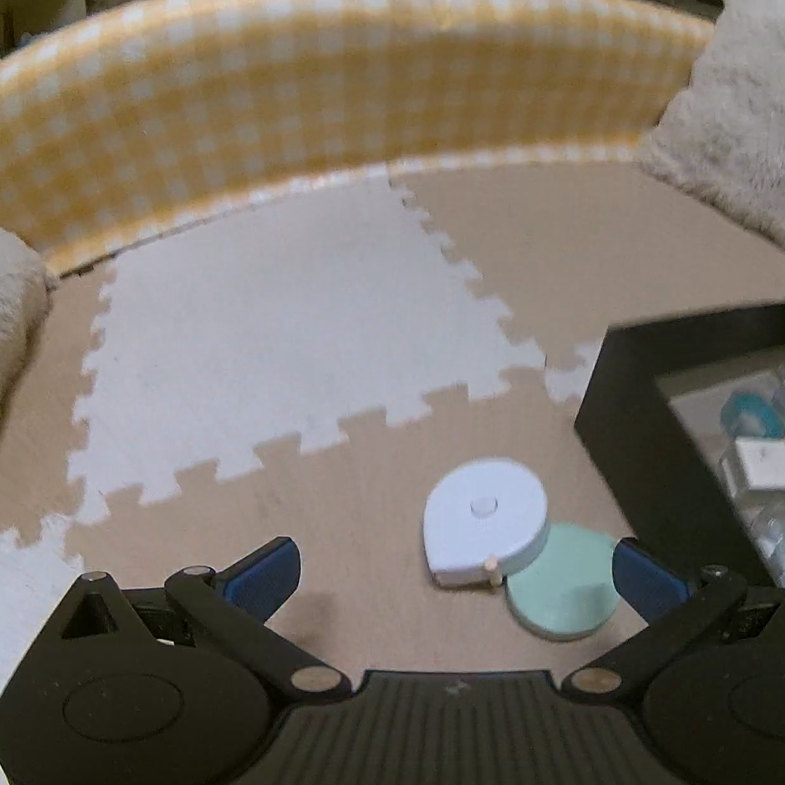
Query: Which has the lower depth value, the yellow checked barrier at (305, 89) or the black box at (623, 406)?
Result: The black box.
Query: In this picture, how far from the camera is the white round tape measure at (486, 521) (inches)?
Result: 7.5 in.
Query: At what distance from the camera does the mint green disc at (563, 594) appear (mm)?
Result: 181 mm.
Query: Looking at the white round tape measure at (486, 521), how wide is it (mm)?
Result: 51 mm.
